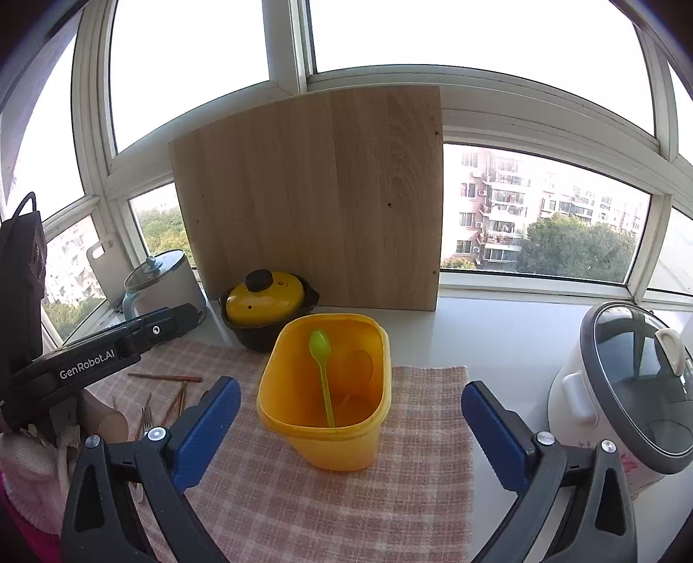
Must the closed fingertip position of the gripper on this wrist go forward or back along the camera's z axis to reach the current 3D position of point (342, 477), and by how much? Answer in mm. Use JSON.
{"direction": "forward", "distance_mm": 140}

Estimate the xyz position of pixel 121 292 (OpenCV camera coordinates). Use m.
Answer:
(-0.787, -0.029, 0.675)

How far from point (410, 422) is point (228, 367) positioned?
0.317 meters

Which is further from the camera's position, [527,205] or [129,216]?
[129,216]

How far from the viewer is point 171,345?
48.5 centimetres

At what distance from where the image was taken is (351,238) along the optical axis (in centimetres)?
46.2

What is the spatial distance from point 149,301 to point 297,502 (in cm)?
46.0

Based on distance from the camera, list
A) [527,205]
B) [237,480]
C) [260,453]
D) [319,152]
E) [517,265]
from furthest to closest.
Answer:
[517,265], [527,205], [319,152], [260,453], [237,480]

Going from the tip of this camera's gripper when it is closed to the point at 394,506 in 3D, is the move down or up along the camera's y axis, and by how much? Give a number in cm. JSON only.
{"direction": "down", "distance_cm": 19.6}

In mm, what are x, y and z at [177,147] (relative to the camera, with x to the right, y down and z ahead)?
(-365, -328, 413)

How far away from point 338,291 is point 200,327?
323 mm

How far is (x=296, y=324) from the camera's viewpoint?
29.5 centimetres

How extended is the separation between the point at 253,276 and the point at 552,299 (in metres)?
0.637

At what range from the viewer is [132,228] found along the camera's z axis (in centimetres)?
65.7

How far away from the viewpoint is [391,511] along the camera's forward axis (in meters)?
0.228

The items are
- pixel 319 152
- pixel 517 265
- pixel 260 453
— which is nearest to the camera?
pixel 260 453

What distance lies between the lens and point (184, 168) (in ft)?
1.440

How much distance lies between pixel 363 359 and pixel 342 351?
0.027 metres

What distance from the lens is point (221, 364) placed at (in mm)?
436

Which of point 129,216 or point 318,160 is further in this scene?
point 129,216

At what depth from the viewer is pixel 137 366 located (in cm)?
43.6

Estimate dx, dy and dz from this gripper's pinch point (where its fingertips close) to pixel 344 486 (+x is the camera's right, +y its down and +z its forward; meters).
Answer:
(-0.006, 0.182, 0.131)

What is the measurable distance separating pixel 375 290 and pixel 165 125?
0.628 m

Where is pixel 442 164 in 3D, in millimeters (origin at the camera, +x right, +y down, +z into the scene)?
(146, -214, 359)

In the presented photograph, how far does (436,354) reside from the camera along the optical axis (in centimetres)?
41.8

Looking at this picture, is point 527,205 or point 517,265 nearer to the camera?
point 527,205

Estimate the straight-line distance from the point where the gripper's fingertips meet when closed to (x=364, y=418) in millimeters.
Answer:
237
